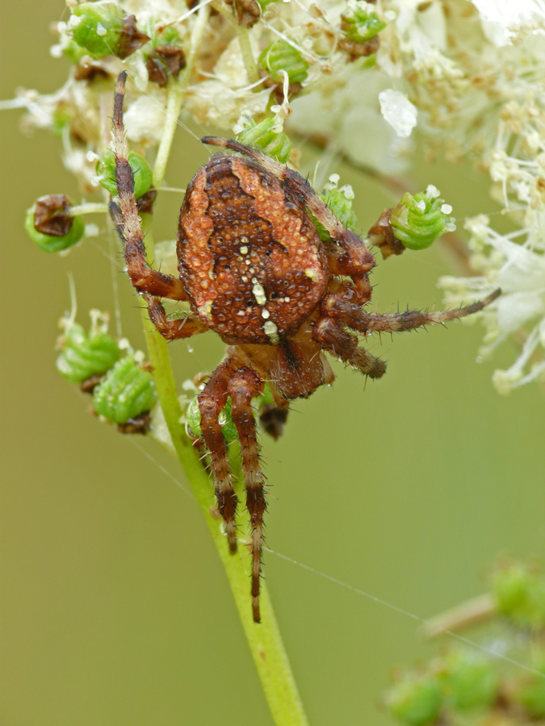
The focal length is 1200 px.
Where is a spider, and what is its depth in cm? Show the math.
Location: (257, 298)
Edge pixels: (124, 73), (257, 621)
Apparent span = sqrt((257 - 124)**2 + (621 - 73)**2) = 564 px
Actual span ~ 2.8 cm
Distance from the camera = focal length * actual span / apparent span = 1200 * 2.8 / 564 = 6.0 cm
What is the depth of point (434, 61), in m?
0.065
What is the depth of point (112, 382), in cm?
5.7
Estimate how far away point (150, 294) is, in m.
0.061
